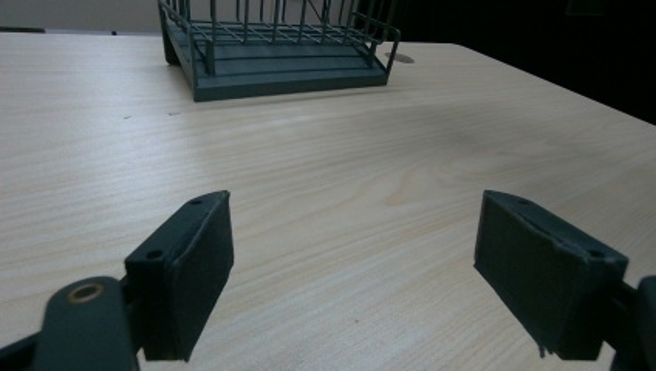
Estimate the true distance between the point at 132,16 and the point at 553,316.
About 182.5 centimetres.
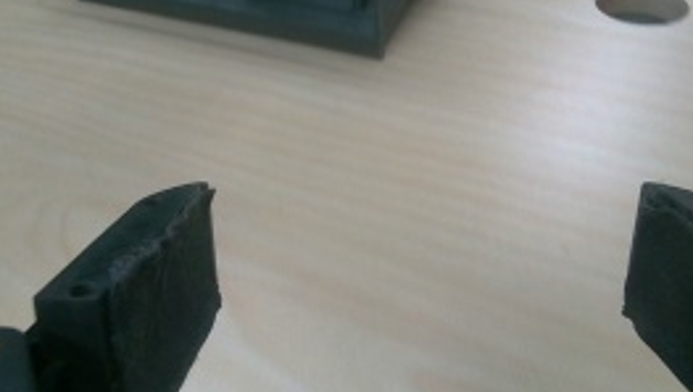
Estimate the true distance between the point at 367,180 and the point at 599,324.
About 10.3 centimetres.
